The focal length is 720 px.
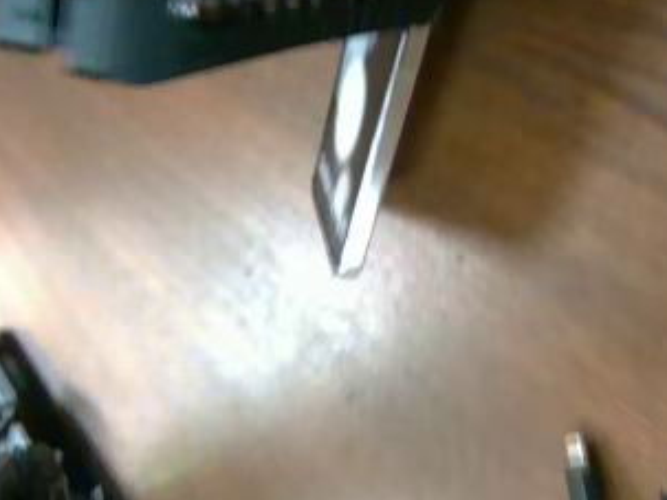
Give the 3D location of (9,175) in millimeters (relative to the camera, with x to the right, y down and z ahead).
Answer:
(-248, -58, 561)

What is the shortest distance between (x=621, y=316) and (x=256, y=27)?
0.415 feet

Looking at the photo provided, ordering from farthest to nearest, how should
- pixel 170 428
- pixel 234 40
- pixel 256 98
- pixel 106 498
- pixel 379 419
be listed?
pixel 106 498
pixel 170 428
pixel 256 98
pixel 379 419
pixel 234 40

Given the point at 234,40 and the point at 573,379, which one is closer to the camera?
the point at 234,40

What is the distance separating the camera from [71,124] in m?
0.471

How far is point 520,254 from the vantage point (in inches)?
8.73

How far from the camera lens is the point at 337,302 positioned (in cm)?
28.6

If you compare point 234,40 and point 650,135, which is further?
point 650,135

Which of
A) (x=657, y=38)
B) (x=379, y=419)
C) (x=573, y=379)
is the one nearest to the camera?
(x=657, y=38)

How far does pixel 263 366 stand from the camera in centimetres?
32.4

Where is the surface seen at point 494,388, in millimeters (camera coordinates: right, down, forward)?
(53, 45, 231)

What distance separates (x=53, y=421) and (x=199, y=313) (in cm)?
20.2

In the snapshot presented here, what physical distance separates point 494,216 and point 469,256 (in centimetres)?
1.6

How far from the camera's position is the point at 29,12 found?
156 mm

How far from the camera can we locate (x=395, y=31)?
0.658 ft

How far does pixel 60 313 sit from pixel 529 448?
1.205ft

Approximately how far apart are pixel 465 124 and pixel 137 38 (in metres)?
0.119

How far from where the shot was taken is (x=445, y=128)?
0.243m

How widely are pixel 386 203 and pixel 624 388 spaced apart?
0.107 m

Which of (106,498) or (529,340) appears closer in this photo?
(529,340)

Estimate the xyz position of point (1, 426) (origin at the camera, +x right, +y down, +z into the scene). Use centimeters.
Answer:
(-22.2, 11.8, 49.6)

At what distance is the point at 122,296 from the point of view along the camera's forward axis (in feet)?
1.390

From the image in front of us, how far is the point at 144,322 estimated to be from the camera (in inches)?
15.99
